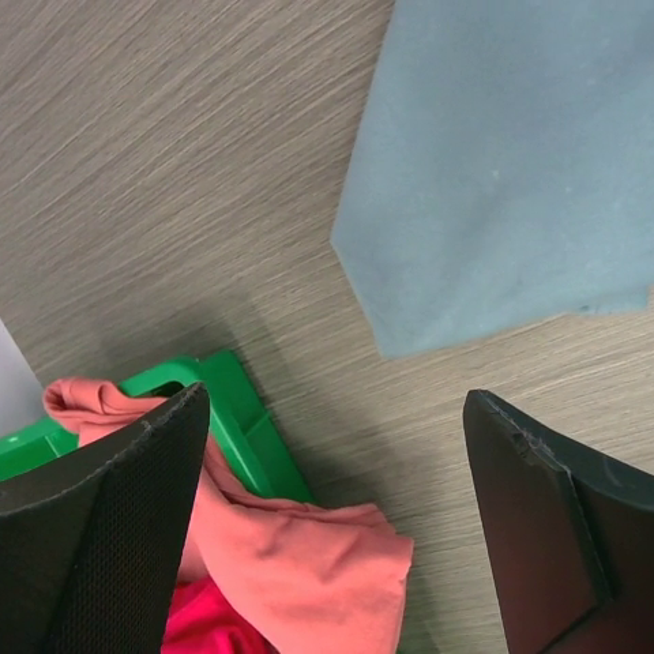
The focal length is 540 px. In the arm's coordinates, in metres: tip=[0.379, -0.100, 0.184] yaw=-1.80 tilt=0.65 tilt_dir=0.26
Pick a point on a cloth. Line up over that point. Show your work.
Cloth: pixel (311, 572)
Where the gripper would land: (430, 290)
Offset right in the image ≈ -0.049 m
Offset up in the image ≈ -0.153 m
Image right, in the arm's axes = (cos(yaw), sin(yaw)) = (cos(-1.80), sin(-1.80)) = (-0.227, -0.974)
Image up, in the arm's axes = (-sin(yaw), cos(yaw)) = (0.974, -0.227)
Move = offset right × image right + offset up × image up = -0.049 × (-0.227, -0.974) + (-0.153) × (0.974, -0.227) = (-0.138, 0.082) m
Goal = tip + move = (0.379, -0.100) + (-0.138, 0.082) = (0.241, -0.018) m
Distance to move = √((-0.138)² + 0.082²) = 0.161 m
Lined up before moving (within 0.02 m)? 0.161 ≥ 0.02, so no
